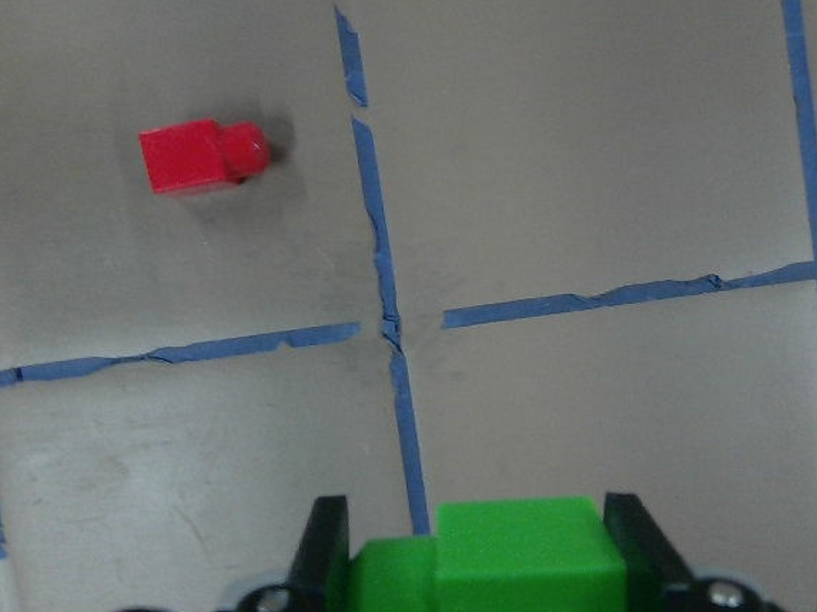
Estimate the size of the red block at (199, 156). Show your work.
Real size ≈ 5.9 cm
Edges: (148, 166), (266, 143)
Apparent size = √((266 − 148)² + (166 − 143)²) = 120 px
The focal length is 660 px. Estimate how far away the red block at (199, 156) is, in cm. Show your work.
Depth = focal length × real size ÷ apparent size = 660 × 5.9 ÷ 120 = 32.5 cm
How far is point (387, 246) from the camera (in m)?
0.36
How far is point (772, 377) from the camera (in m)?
0.36
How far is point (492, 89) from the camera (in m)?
0.35
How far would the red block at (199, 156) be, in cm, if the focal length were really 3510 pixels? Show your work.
Depth = focal length × real size ÷ apparent size = 3510 × 5.9 ÷ 120 = 172.6 cm
